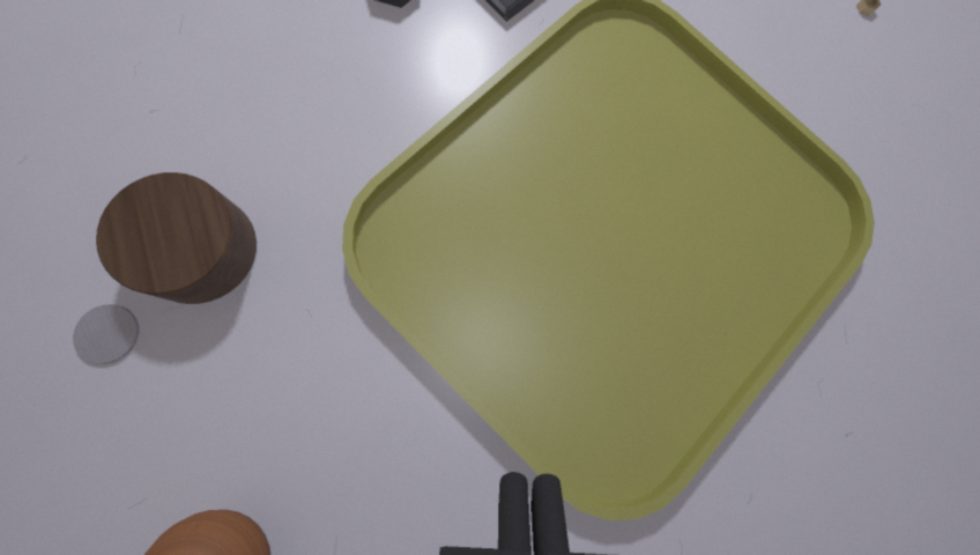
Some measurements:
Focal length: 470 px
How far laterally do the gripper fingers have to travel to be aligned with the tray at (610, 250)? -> 1.8 inches to the right
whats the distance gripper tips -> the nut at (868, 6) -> about 13.0 inches
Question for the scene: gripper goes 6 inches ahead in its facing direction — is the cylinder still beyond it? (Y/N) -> N
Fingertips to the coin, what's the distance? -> about 7.6 inches
